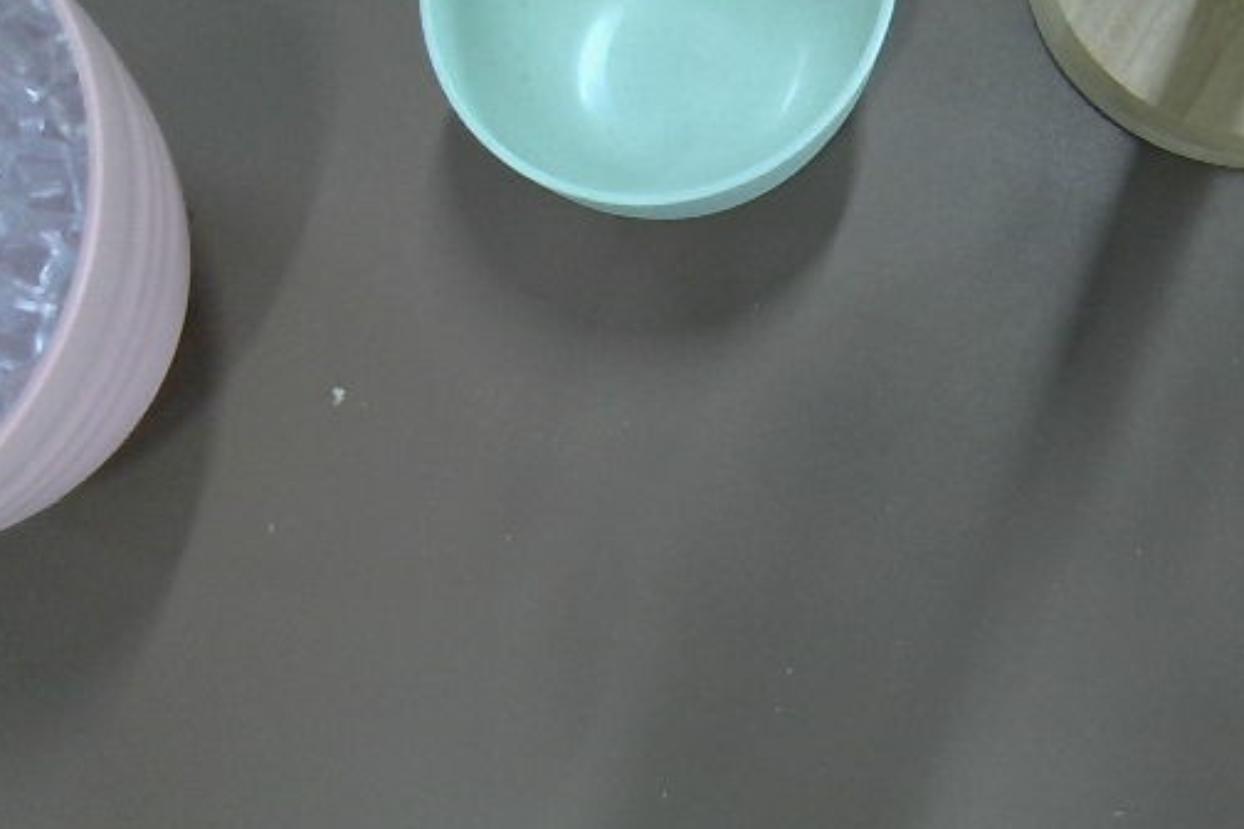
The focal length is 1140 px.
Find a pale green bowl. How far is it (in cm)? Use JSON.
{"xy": [652, 92], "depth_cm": 36.5}
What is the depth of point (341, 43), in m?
0.386
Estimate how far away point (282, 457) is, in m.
0.376
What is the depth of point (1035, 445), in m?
0.349
